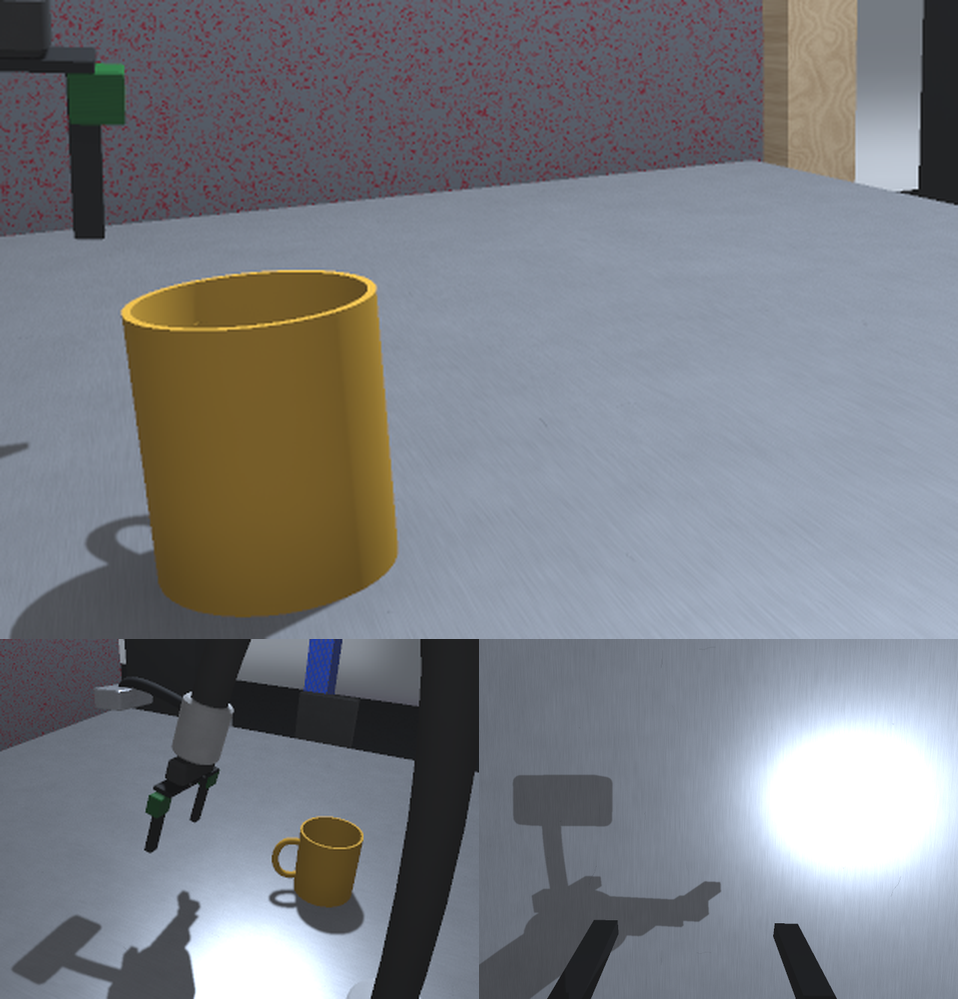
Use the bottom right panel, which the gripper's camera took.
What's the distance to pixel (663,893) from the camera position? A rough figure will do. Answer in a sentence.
Measured from the camera, pixel (663,893) is 26 centimeters away.
